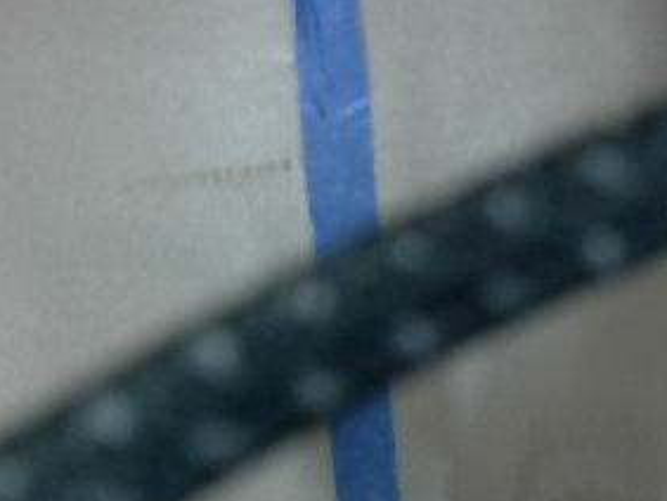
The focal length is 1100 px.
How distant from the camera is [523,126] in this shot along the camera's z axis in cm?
15.1

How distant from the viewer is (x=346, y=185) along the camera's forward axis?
0.520 feet

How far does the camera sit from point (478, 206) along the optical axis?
0.154 metres

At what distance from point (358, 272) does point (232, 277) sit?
0.063 feet

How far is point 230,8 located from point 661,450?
0.089m

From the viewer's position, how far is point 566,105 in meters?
0.149

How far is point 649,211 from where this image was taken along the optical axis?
0.150 metres

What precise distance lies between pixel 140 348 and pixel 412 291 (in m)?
0.043

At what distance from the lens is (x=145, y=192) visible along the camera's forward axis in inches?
6.48

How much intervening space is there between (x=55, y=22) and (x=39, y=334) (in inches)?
1.83

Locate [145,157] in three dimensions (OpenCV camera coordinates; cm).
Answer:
(-2.6, -1.3, 16.3)

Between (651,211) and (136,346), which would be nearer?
(651,211)

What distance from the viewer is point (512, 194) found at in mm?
153

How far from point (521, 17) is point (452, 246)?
0.033 meters

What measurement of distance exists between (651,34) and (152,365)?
87mm

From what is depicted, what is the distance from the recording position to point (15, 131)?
0.166 metres

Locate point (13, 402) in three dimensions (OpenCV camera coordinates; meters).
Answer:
(-0.049, 0.024, 0.177)

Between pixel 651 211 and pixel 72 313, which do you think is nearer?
pixel 651 211

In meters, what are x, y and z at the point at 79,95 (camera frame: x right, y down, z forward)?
(-0.035, -0.022, 0.163)

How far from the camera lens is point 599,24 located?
0.146m
